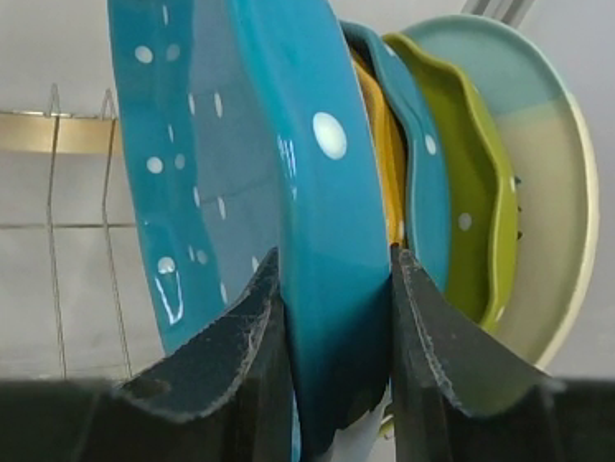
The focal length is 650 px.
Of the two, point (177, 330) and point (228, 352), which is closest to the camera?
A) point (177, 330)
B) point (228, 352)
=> B
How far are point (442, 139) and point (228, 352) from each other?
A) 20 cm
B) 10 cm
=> A
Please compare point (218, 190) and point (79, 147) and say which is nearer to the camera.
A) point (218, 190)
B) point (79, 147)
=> A
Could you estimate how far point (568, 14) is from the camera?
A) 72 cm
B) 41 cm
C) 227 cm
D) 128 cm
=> B
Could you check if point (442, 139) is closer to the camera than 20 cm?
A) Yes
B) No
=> B
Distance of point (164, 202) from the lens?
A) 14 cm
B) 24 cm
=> B
